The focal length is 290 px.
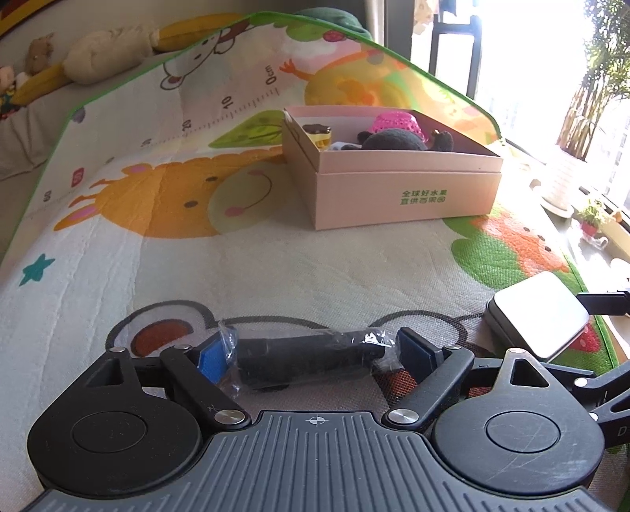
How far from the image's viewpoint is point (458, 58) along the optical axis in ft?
7.22

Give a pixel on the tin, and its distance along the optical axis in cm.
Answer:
[540,311], 15.7 cm

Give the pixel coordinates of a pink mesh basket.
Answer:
(396, 120)

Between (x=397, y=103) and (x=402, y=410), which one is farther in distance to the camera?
(x=397, y=103)

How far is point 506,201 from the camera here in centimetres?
31.5

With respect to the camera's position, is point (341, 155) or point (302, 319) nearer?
point (302, 319)

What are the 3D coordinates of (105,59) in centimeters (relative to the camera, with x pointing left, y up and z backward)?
(74.7, 71.3, -65.4)

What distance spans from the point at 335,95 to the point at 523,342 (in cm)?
48.7

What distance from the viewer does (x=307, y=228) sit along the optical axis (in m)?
0.25

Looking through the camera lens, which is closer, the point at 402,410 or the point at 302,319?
the point at 402,410

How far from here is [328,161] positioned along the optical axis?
20.8 cm

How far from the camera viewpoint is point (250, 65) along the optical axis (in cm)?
50.1

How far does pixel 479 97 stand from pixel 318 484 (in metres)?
3.12

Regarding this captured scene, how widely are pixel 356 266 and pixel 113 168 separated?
41.2 cm

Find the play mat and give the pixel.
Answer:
(276, 268)

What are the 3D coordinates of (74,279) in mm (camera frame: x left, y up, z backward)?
(200, -15, -183)

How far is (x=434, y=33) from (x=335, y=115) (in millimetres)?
3281

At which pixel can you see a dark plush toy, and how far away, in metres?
[394,140], 0.247 metres

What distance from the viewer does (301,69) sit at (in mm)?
476

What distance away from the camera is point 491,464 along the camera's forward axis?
0.133ft

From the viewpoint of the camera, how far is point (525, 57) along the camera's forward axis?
1525mm
